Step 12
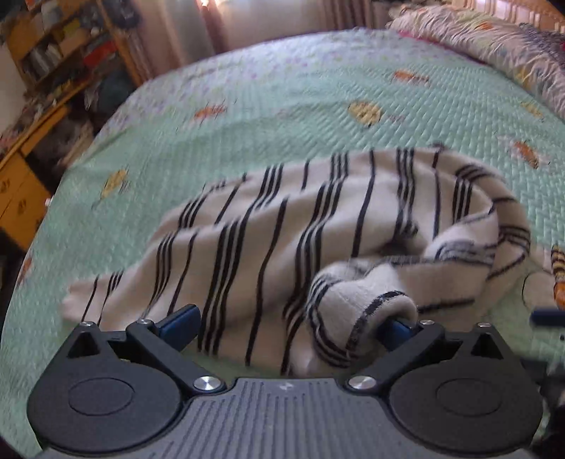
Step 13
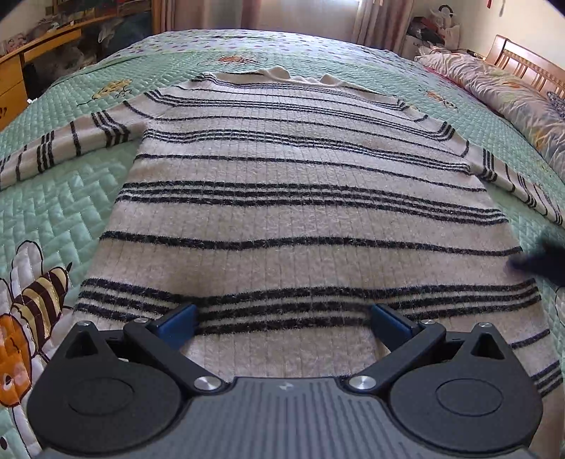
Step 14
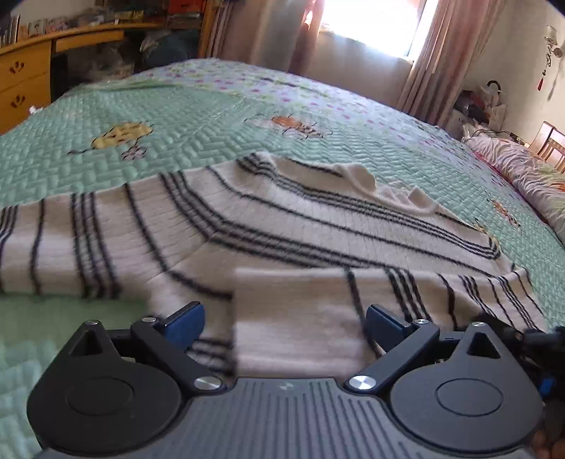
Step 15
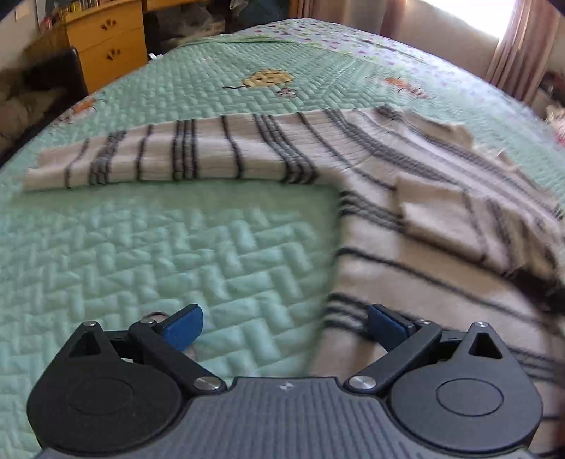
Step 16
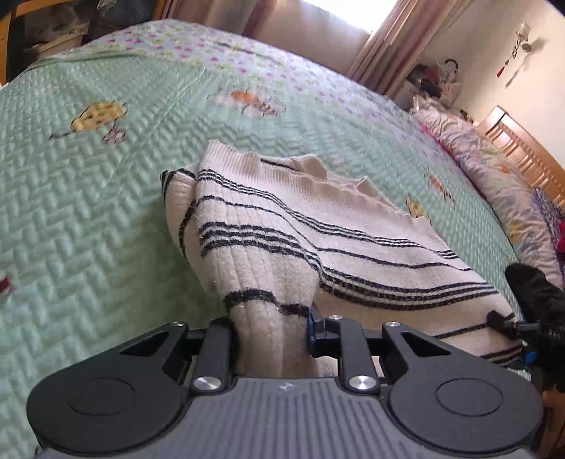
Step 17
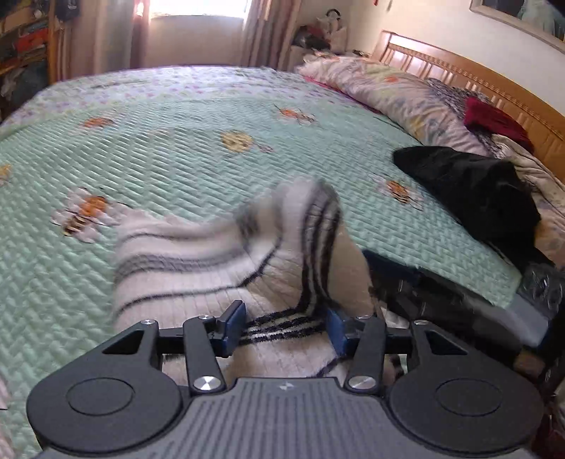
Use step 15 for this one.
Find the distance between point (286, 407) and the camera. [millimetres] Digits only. 52
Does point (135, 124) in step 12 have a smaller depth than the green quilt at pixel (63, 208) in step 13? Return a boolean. false
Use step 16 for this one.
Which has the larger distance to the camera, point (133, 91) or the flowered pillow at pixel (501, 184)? flowered pillow at pixel (501, 184)
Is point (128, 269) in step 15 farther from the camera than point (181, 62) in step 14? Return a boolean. false
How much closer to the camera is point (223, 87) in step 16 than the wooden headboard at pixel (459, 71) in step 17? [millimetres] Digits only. 529
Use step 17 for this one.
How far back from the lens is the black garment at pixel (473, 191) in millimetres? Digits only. 455
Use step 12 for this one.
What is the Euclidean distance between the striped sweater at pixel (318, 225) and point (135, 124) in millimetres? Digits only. 855
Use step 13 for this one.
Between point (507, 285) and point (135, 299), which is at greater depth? point (507, 285)
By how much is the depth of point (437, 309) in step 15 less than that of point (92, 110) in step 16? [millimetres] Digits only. 116
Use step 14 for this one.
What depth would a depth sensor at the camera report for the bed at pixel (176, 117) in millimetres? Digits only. 364
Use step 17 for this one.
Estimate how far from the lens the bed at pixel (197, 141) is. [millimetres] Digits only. 497
